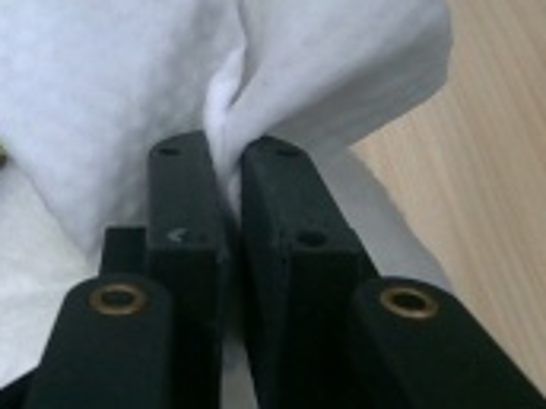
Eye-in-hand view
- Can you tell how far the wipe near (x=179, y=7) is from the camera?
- 10.0 cm.
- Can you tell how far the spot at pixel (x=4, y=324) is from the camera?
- 10.8 cm.
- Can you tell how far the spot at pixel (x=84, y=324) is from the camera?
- 6.4 cm.
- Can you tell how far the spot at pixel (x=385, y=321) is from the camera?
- 6.9 cm.
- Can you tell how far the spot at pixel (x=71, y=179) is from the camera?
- 10.1 cm.
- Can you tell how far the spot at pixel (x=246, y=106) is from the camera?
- 10.3 cm.
